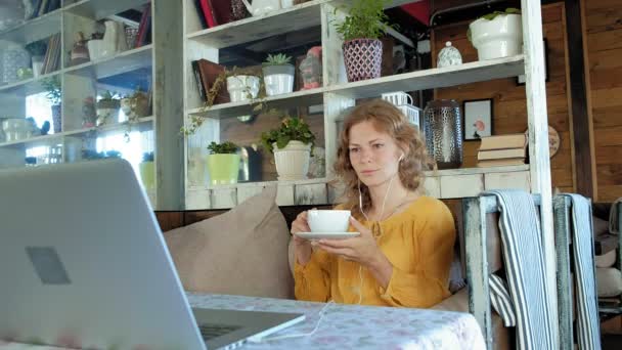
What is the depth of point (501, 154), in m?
1.748
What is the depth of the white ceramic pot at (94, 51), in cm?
300.8
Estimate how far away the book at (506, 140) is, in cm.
175.1
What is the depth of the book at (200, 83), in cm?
249.4
